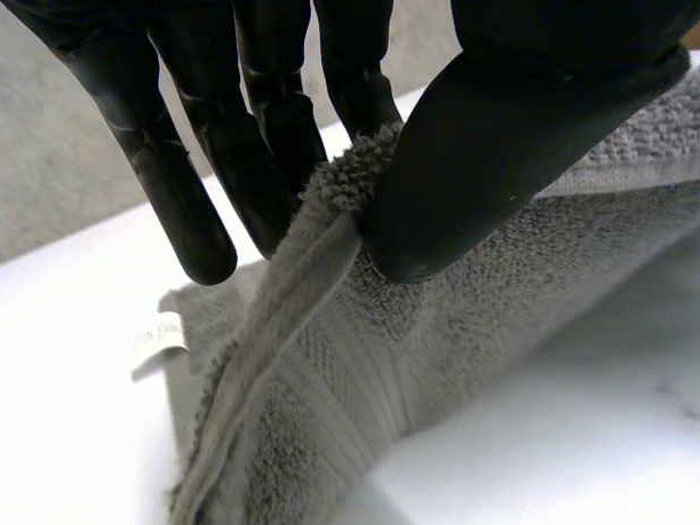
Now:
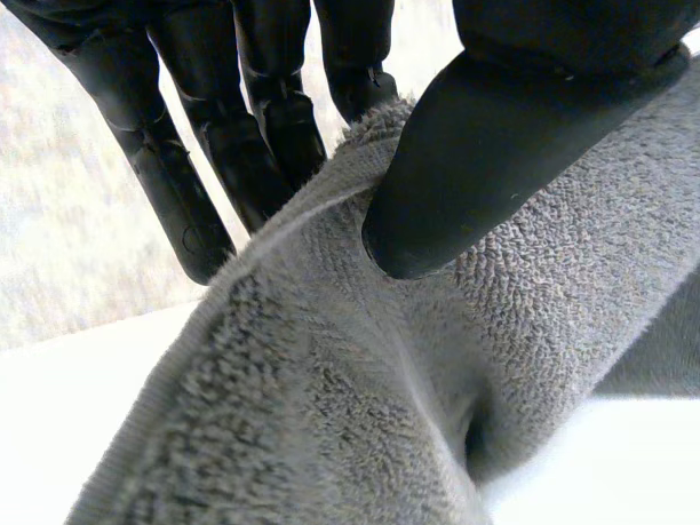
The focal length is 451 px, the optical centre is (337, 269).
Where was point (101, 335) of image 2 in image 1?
[22, 261]
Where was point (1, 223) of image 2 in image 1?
out of view
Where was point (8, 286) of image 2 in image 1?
out of view
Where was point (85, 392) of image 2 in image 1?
[19, 311]
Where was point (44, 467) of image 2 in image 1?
out of view
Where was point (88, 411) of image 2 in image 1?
[28, 324]
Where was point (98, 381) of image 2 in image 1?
[31, 299]
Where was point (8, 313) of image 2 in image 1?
out of view
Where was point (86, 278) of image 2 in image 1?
out of view
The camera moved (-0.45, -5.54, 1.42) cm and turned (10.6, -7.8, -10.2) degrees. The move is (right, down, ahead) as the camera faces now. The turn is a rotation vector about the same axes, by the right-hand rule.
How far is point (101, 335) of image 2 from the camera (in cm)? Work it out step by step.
In image 1: (22, 261)
Lens distortion: small
With the camera's turn undone = (22, 261) rotated by (-10.6, 7.8, 10.2) degrees = (104, 295)
Shift in y = 295 - 335 = -40 px
Pixels from centre = 295 - 269 = 26 px
Depth = (focal length * move down - pixels from centre * move ahead) / shift = (451 * (-5.54) - 26 * 1.42) / (-40) = (-2498.54 - 36.92) / (-40) = -2535.46 / (-40) = 63.4 cm
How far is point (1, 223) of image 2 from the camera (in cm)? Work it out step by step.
In image 1: out of view, so can't triangulate
Depth by eye ≈ 57.7 cm
